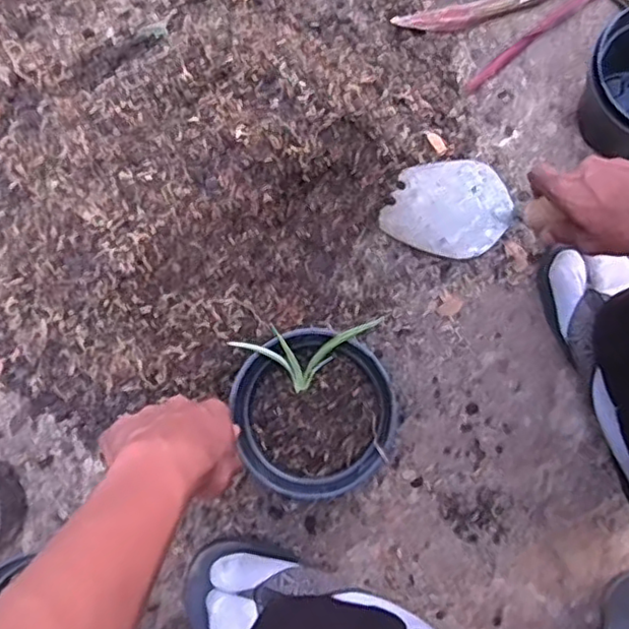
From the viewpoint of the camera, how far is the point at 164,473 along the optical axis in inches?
15.03

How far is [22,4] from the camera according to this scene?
0.715 m

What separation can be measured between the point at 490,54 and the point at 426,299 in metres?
0.275

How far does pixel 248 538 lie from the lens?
640 millimetres

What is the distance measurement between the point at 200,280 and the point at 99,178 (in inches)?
4.83

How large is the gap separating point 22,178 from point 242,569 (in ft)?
1.343

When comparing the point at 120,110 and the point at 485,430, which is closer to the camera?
the point at 120,110

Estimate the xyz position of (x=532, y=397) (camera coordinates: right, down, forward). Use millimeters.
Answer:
(215, 81, 647)

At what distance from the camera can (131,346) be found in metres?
0.601

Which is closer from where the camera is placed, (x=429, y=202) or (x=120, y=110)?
(x=120, y=110)

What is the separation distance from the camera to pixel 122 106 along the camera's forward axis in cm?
58.2

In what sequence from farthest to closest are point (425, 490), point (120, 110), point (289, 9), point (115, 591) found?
1. point (289, 9)
2. point (425, 490)
3. point (120, 110)
4. point (115, 591)

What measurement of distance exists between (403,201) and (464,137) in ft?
0.327

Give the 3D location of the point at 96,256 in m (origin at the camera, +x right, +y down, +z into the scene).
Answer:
(-0.182, -0.049, 0.559)

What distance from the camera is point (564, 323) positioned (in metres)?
0.617

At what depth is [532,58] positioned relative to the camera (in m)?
0.686

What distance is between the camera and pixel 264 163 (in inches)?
22.79

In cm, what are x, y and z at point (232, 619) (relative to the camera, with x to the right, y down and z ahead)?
(-6.9, 25.9, 58.3)

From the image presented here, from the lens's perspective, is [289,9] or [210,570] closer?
[210,570]

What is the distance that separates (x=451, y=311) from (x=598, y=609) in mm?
303

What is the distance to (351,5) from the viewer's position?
2.310 ft

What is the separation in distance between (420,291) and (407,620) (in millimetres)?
298

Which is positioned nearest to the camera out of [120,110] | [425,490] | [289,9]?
[120,110]
